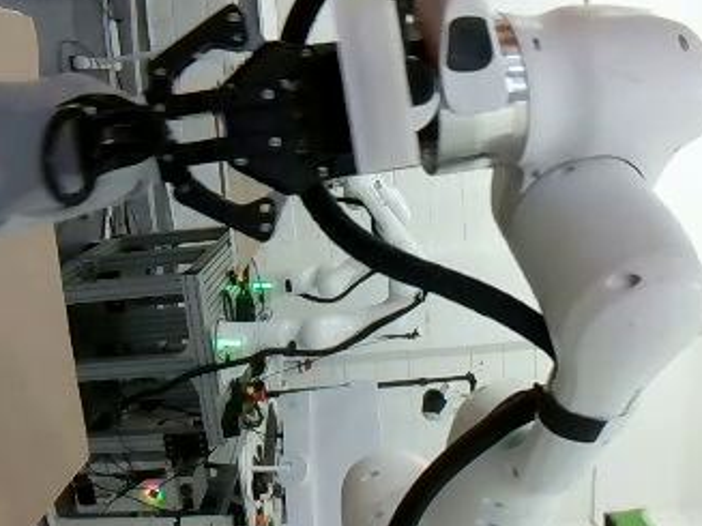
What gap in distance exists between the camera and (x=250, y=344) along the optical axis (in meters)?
2.64

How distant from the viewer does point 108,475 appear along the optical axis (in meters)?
2.44

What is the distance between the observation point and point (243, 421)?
2485mm

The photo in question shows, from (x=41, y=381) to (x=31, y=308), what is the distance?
3.43 inches

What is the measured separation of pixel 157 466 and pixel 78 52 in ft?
5.93

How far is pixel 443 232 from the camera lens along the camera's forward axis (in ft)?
12.64

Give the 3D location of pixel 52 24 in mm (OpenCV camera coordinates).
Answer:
(-1175, -965, 2853)

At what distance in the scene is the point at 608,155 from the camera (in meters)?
0.43

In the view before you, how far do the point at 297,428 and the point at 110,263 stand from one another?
881mm

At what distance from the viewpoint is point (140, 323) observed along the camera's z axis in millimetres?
2549

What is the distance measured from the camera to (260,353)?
2.57m

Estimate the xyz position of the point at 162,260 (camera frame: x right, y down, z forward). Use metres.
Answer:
(-0.648, -0.014, 2.626)

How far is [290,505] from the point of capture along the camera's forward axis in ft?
8.91

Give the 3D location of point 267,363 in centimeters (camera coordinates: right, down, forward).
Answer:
(-29.5, 35.2, 270.5)

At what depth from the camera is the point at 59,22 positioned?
9.650ft
